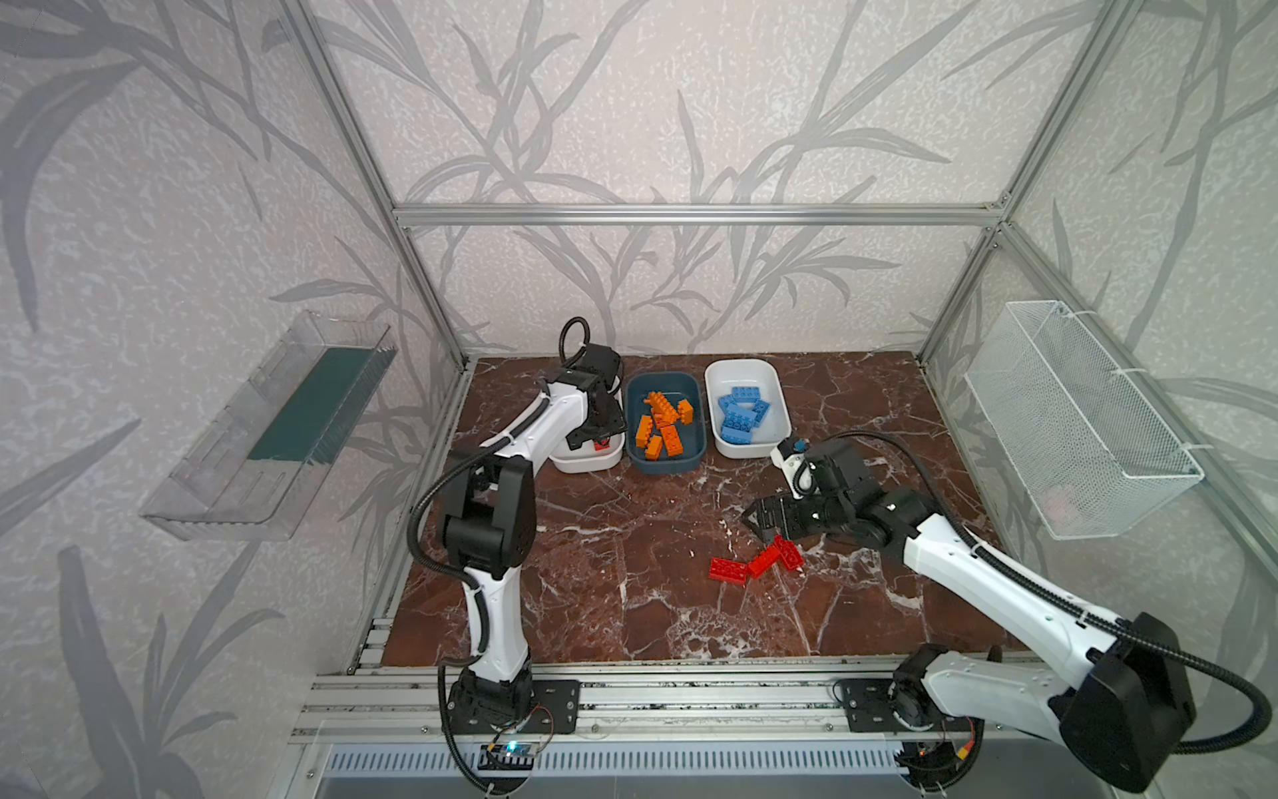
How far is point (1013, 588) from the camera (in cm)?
46.8
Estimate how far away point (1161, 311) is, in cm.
68.3
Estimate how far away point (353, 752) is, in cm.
71.4
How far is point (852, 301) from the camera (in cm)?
115.6
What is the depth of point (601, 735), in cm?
73.1
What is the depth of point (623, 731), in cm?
73.9
